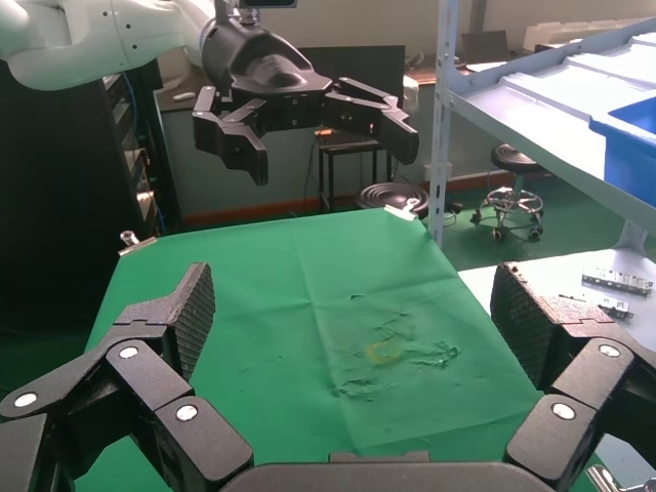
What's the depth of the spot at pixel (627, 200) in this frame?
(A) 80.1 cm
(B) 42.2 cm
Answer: (B) 42.2 cm
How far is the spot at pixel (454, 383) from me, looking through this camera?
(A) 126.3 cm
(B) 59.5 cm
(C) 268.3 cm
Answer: (B) 59.5 cm
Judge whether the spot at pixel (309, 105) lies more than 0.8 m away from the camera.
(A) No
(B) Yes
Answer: (A) No
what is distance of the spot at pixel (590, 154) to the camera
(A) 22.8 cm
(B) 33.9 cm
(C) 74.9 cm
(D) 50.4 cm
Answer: (D) 50.4 cm
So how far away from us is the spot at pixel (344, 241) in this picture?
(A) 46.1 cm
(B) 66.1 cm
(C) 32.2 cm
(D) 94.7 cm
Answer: (D) 94.7 cm
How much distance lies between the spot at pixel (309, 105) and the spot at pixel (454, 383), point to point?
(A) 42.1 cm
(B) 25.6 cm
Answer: (A) 42.1 cm
